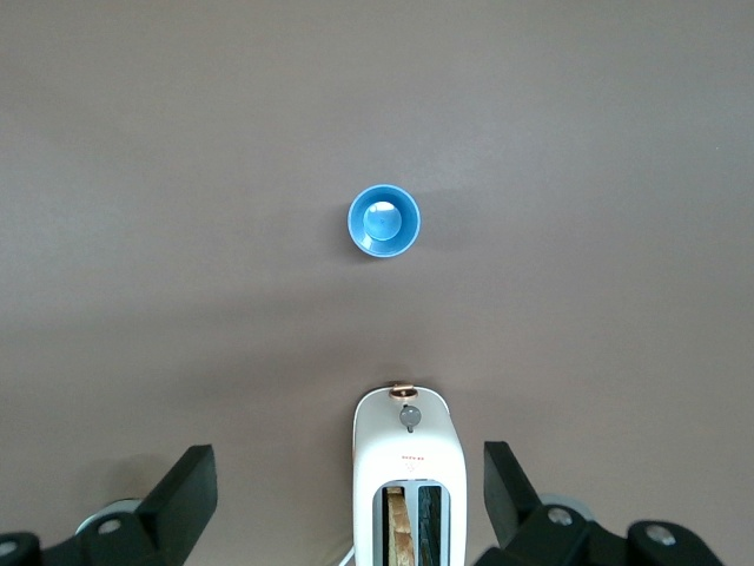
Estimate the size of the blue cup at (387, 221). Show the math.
Physical span ~ 8.9 cm
Endpoints: (348, 221), (420, 221)
Span in the image = 420 - 348 = 72 px
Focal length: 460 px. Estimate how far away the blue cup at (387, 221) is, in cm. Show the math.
Depth = focal length * physical span / span in the image = 460 * 8.9 / 72 = 56.9 cm
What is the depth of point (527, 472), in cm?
68.1
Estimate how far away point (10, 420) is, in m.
0.662
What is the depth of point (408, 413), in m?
0.556
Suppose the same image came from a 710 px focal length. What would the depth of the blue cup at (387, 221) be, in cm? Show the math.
Depth = focal length * physical span / span in the image = 710 * 8.9 / 72 = 87.8 cm
